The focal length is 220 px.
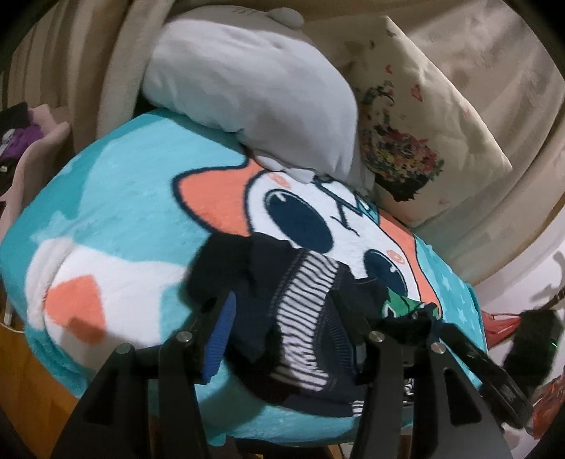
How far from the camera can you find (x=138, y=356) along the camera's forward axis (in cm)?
6.2

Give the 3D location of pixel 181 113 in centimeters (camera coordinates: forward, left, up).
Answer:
(26.2, 15.2, 18.9)

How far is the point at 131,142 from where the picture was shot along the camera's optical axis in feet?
0.64

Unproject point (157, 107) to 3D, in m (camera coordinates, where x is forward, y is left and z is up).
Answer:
(0.260, 0.201, 0.213)

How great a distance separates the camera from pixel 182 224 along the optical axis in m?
0.18

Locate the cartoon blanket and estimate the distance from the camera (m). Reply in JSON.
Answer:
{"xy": [124, 212], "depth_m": 0.151}

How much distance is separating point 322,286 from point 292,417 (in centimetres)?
11.7

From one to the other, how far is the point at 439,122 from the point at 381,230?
22.7 centimetres

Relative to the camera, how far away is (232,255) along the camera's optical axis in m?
0.16

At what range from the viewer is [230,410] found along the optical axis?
113mm

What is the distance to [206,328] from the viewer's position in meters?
0.08

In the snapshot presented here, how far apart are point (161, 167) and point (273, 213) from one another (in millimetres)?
140

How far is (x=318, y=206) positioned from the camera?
0.31m

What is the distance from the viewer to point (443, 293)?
1.309 feet

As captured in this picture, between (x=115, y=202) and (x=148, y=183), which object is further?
(x=148, y=183)

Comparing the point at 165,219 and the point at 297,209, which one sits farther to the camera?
the point at 297,209

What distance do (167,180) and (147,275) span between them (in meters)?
0.10

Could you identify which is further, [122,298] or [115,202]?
[115,202]
